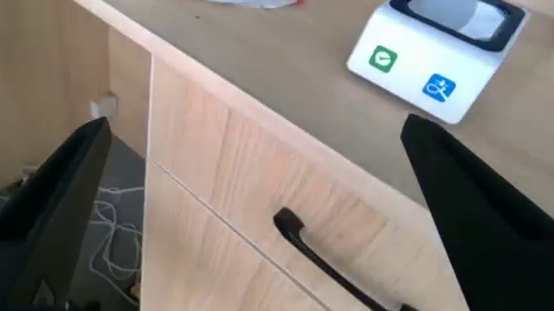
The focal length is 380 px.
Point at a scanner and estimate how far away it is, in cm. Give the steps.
Location: (438, 44)
Edge pixels: (377, 7), (496, 71)
Size in pixels = sqrt((496 - 377)**2 + (71 - 7)**2) = 135 px
Real size ~ 9.3 cm
Distance = focal length * real size / size in pixels = 380 * 9.3 / 135 = 26.2 cm
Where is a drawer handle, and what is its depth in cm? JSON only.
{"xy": [336, 275], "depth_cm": 30.1}
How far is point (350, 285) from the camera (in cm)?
29.7
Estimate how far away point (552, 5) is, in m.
0.53
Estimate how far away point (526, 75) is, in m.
0.39
